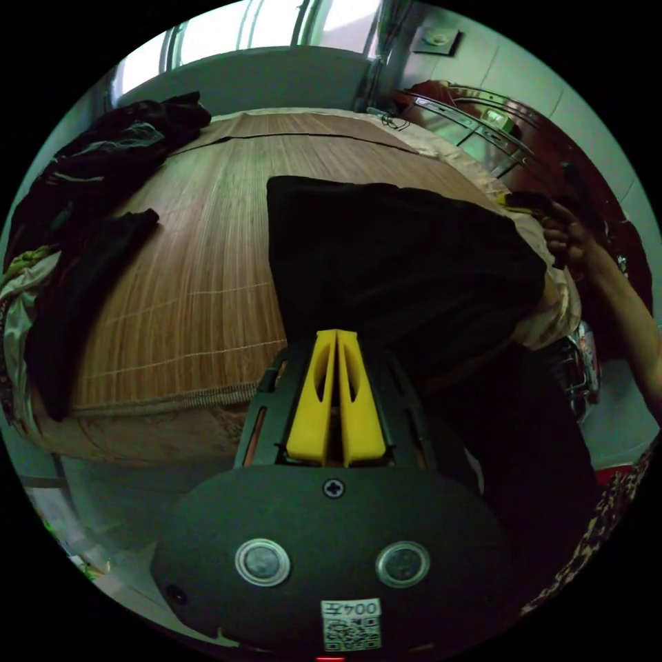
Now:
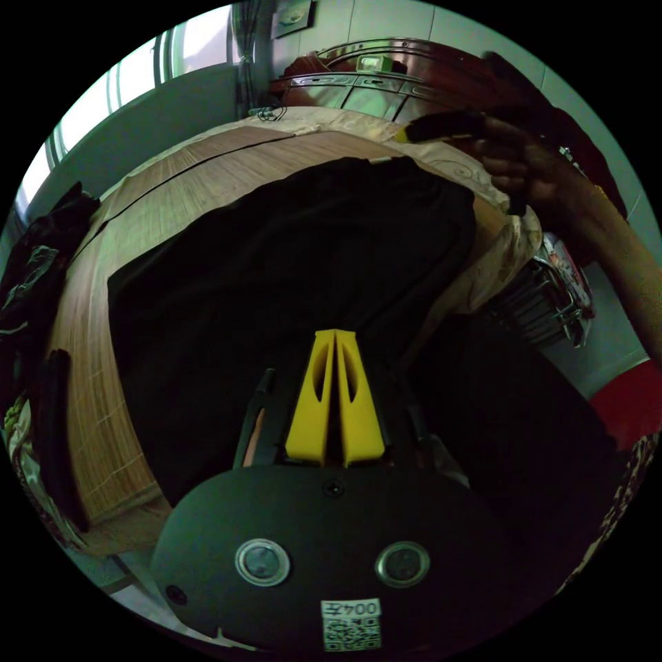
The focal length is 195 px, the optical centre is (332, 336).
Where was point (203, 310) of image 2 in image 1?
[385, 252]
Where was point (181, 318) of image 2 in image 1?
[364, 247]
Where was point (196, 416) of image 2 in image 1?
[368, 325]
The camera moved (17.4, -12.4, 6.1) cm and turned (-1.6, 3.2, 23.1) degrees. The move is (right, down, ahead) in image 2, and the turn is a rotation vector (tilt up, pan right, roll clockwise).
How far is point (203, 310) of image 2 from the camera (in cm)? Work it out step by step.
Same point in image 1: (385, 252)
Lens distortion: too large to triangulate
Depth: about 21.7 cm
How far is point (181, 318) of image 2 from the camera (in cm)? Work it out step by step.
Same point in image 1: (364, 247)
Lens distortion: too large to triangulate
Depth: about 21.1 cm
